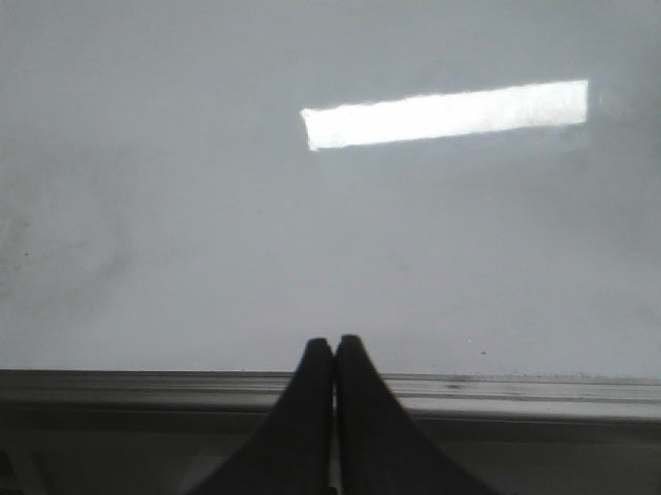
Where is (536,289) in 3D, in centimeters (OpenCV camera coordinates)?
(10.4, 2.7, 26.1)

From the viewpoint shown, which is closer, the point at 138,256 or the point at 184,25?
the point at 138,256

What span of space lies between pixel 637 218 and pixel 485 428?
0.133 m

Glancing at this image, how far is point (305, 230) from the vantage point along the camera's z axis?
288 mm

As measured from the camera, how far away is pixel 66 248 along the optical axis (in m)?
0.311

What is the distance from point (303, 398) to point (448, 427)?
192 millimetres

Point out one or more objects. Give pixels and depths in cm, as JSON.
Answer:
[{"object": "rail", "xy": [515, 391], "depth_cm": 24.9}, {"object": "whiteboard", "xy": [155, 206], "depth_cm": 30.8}]

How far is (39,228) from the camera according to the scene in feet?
1.042

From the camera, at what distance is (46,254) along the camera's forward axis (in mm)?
312

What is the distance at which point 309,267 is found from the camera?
28.2 centimetres

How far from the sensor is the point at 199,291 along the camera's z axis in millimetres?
289

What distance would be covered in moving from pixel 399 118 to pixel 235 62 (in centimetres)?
11.3

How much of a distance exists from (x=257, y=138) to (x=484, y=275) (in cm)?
15.5

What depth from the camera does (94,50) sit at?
345 mm

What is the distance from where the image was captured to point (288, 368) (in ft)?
0.883

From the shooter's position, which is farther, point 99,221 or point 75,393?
point 99,221

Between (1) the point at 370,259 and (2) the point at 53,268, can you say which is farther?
(2) the point at 53,268

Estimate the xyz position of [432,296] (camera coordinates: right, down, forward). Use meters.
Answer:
(0.052, 0.032, 0.268)
